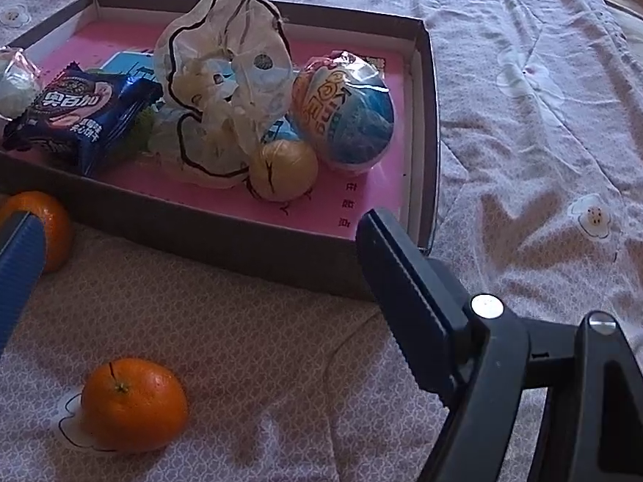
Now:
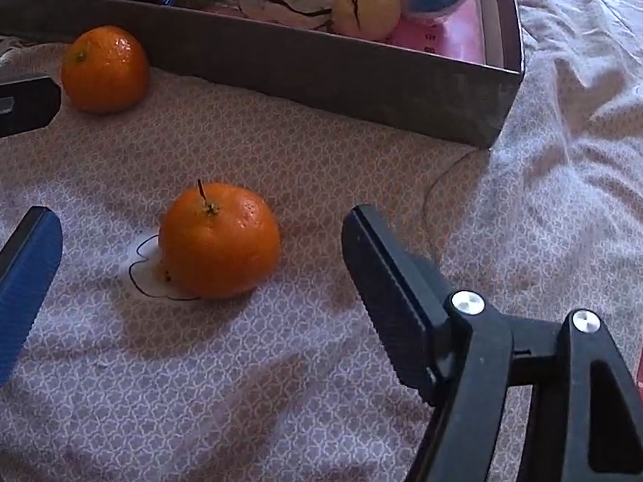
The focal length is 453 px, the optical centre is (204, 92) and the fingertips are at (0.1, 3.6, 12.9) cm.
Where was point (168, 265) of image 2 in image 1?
[89, 426]
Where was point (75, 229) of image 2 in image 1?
[13, 383]
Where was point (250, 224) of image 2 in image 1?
[155, 401]
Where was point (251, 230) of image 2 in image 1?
[157, 406]
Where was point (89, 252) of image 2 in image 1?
[25, 405]
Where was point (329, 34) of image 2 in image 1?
[239, 212]
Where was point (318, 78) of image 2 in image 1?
[229, 249]
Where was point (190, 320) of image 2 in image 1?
[112, 468]
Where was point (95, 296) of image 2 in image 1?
[32, 444]
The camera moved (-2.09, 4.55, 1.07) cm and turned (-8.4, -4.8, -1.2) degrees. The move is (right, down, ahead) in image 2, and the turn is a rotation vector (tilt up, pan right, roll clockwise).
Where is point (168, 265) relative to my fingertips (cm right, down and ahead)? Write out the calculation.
In image 1: (89, 426)
Lens distortion: too large to triangulate
Estimated depth ≈ 13.3 cm
Right of the camera ≈ -1.1 cm
Down from the camera ≈ 5.4 cm
From the fingertips = (right, down, depth) − fingertips = (-1.1, 5.4, 13.3) − (0.1, 3.6, 12.9) = (-1.2, 1.8, 0.4) cm
Would closing now pinch that exact spot? maybe
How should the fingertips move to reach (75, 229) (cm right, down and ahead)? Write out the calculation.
In image 1: (13, 383)
Lens distortion: too large to triangulate
Estimated depth ≈ 15.8 cm
Right of the camera ≈ -4.8 cm
Down from the camera ≈ 5.1 cm
From the fingertips = (right, down, depth) − fingertips = (-4.8, 5.1, 15.8) − (0.1, 3.6, 12.9) = (-4.9, 1.5, 2.9) cm
Would closing now pinch that exact spot? no
